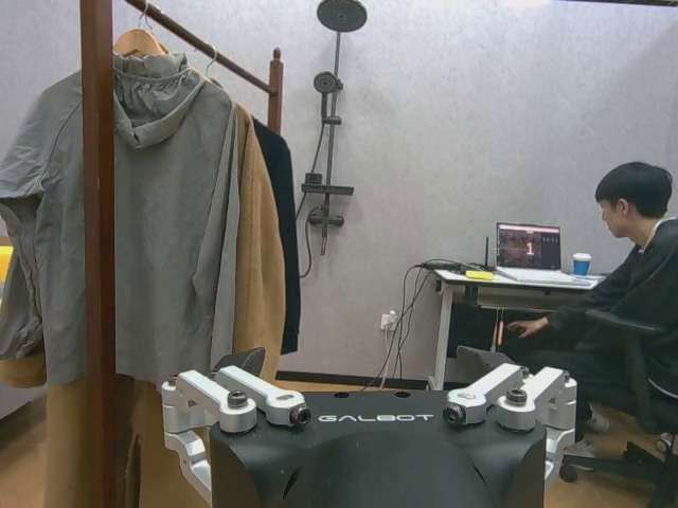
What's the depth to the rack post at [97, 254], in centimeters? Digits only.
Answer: 79.3
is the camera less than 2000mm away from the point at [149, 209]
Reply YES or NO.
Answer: YES
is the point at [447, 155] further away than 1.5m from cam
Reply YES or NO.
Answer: YES
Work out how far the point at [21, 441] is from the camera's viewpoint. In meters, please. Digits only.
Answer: 1.635
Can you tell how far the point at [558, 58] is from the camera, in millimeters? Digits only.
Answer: 2235
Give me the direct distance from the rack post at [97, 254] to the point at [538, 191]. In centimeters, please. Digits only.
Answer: 222.0
